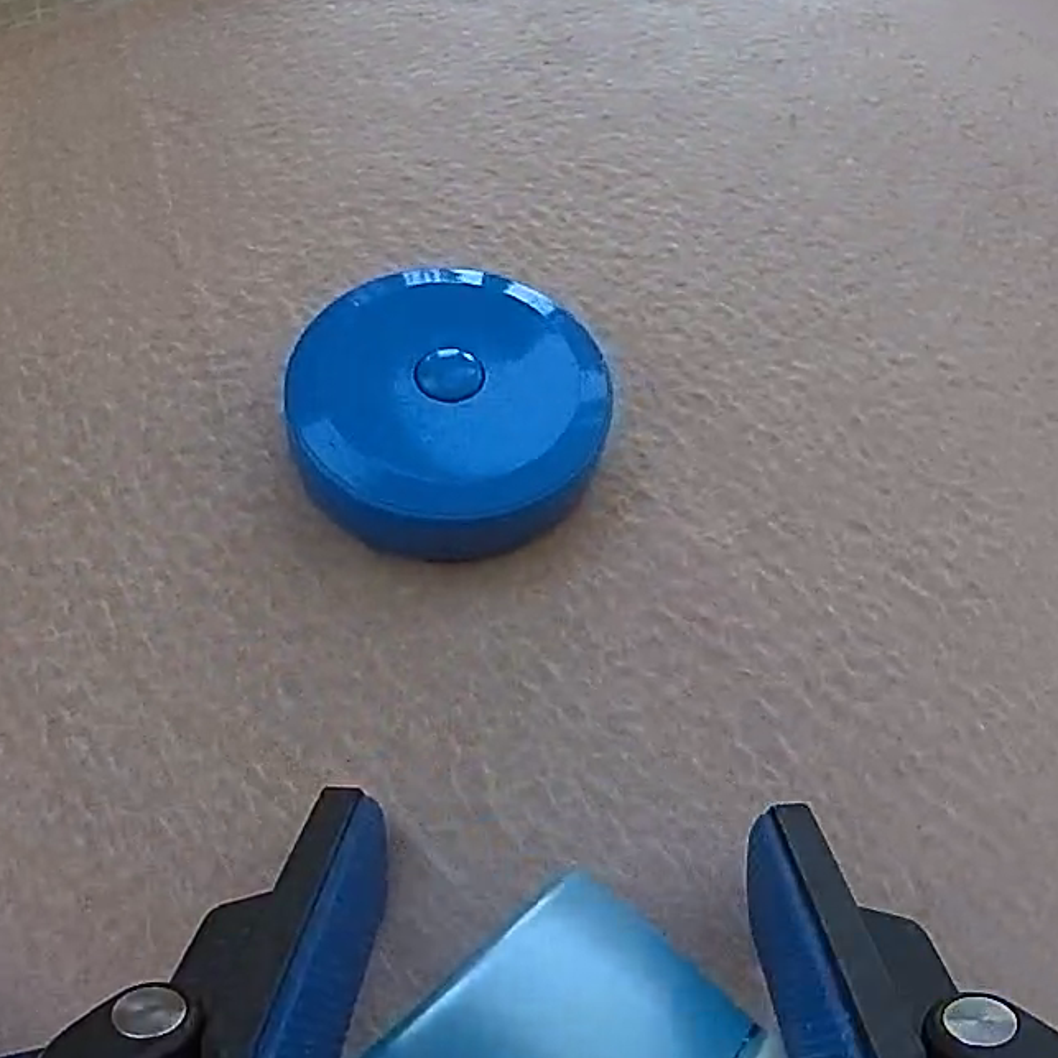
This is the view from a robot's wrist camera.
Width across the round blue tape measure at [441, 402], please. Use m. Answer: about 0.05 metres
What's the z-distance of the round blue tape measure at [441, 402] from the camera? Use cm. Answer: about 15 centimetres
